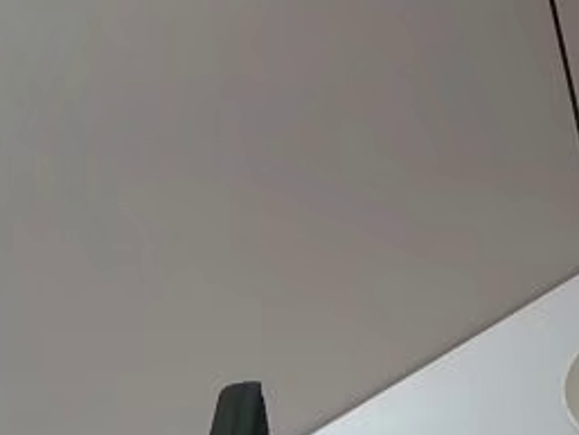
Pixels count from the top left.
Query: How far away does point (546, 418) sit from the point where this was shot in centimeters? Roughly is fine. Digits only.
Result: 51
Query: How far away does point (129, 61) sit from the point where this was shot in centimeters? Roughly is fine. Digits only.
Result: 46
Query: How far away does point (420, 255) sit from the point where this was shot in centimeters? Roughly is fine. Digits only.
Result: 57
